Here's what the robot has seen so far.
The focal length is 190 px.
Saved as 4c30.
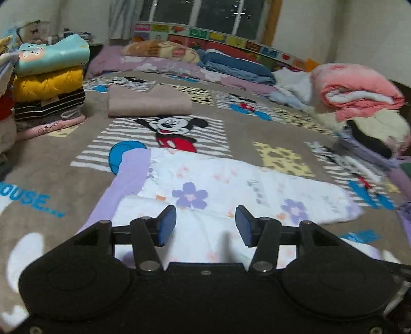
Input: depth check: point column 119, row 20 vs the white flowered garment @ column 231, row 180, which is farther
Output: Point column 119, row 20 is farther.
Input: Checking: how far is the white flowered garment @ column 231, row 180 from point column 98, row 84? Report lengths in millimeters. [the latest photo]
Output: Around 726mm.
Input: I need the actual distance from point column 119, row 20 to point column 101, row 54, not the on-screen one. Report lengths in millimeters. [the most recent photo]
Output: About 400mm, straight-line.
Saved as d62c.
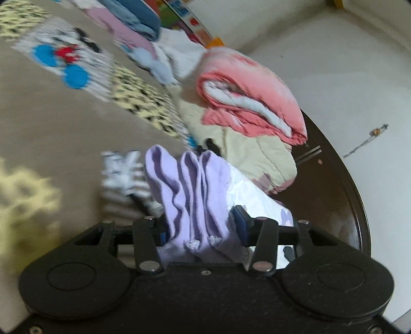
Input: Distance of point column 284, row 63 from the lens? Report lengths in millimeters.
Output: 1283mm from the camera.
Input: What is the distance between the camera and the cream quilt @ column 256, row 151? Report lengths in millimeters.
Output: 743mm.
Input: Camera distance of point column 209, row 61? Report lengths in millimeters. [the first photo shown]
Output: The depth is 1177mm.
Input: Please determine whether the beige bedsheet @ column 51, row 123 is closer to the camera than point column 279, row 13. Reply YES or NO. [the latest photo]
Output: YES
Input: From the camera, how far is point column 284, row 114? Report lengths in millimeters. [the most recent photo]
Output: About 794mm.
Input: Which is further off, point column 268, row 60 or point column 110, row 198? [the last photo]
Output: Point column 268, row 60 is further.
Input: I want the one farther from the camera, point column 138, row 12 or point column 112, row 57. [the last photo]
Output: That would be point column 138, row 12.
